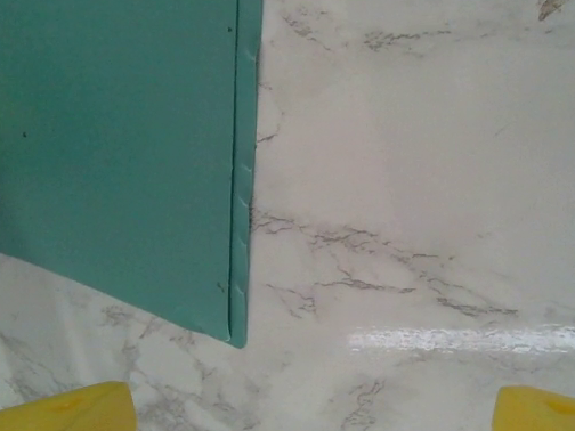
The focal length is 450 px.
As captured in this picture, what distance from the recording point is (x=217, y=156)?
0.214 meters

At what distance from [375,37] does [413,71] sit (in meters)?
0.019

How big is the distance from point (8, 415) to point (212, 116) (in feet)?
0.508

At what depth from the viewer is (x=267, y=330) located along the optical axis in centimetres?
23.1

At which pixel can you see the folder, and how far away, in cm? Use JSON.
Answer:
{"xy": [95, 127], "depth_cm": 25.3}

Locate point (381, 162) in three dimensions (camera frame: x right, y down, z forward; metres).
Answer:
(0.037, -0.020, 0.173)

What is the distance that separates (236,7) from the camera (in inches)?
7.38

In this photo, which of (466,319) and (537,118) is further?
(466,319)

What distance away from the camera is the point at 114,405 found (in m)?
0.086

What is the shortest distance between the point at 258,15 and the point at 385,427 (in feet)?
0.634

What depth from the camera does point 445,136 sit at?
0.517 ft

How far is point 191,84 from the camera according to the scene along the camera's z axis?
210mm

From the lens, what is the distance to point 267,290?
8.79 inches

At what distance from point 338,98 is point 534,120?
7.0cm

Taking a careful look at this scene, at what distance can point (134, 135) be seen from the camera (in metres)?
0.239

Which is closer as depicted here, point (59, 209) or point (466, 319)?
point (466, 319)

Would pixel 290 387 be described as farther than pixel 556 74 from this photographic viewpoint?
Yes

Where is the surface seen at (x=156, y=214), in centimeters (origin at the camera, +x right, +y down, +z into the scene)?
(-7.1, 0.0, 24.8)
